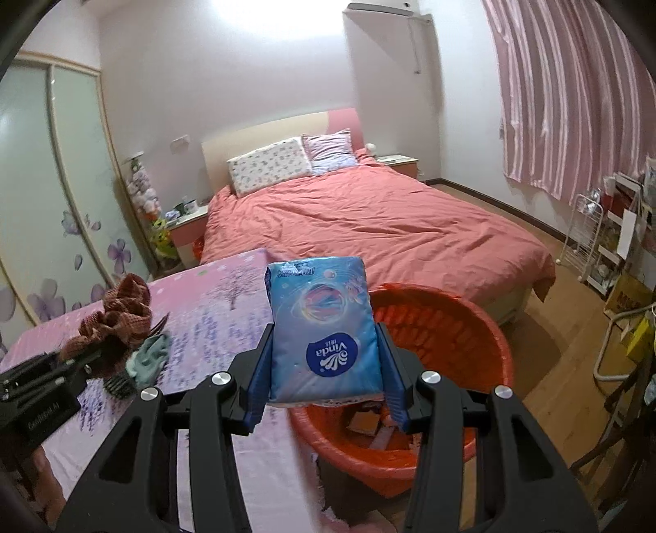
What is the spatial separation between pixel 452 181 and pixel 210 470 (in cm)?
332.2

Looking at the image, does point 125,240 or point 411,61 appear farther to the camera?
point 411,61

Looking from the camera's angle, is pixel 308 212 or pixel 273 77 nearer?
pixel 308 212

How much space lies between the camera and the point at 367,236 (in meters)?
1.067

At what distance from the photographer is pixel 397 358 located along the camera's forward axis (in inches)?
3.51

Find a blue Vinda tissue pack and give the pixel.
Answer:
(324, 328)

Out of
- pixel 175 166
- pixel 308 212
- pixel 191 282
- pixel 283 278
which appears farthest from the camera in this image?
pixel 175 166

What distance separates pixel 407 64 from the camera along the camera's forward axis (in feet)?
6.722

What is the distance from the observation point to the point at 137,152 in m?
1.673

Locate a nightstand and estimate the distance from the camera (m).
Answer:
(189,226), 1.897 m

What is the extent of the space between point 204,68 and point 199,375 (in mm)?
2477

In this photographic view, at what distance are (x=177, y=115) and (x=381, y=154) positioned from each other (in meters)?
2.119

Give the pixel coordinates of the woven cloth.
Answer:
(119,316)

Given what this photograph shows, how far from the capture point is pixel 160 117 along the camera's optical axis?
5.299 feet

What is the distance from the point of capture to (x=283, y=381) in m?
0.095

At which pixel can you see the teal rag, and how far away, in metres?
(150, 357), 0.285 metres

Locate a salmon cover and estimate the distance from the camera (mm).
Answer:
[369,222], 1183 mm

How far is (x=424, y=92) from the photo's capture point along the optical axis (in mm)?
2279

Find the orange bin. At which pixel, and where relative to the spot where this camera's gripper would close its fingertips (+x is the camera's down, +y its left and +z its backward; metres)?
[451,328], offset (0.058, -0.190, -0.222)

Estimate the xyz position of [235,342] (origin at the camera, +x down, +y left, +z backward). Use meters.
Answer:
(0.102, 0.126, -0.320)

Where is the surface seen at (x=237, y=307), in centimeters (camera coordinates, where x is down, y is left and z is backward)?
(6.3, 14.4, -38.2)

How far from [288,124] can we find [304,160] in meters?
0.408

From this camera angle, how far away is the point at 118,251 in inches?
61.42
